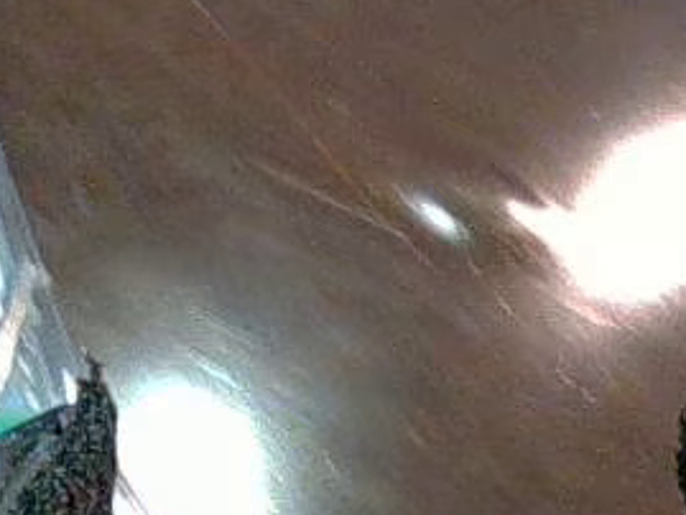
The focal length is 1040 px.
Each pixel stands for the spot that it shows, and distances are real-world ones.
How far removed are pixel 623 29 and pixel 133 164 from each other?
0.191 metres

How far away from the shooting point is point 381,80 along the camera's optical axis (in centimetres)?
26.4

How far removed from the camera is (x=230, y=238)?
20.5cm

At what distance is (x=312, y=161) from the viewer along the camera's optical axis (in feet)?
0.758

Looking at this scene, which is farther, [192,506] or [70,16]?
[70,16]

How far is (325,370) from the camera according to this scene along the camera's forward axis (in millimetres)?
191

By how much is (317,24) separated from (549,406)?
120 mm

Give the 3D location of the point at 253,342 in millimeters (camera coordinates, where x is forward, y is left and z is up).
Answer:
(188, 16, -16)

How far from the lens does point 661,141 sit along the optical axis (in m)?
0.297

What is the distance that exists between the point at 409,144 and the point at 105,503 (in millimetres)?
160

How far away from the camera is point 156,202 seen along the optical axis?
204 millimetres

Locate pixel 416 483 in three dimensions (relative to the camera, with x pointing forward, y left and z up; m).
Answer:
(0.181, -0.013, -0.040)

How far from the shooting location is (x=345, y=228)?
0.722 feet

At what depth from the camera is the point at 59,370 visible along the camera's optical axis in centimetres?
16.6

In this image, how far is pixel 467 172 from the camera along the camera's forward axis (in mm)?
251

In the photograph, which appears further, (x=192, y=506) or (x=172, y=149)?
(x=172, y=149)

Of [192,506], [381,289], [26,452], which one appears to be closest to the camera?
[26,452]

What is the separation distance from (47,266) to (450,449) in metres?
0.080

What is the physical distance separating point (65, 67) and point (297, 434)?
0.320 ft

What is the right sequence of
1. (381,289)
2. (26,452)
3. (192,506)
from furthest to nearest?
(381,289) → (192,506) → (26,452)

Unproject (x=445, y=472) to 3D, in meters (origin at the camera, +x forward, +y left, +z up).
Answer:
(0.184, -0.018, -0.039)

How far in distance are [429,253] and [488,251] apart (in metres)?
0.016

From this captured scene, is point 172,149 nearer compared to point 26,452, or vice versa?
point 26,452
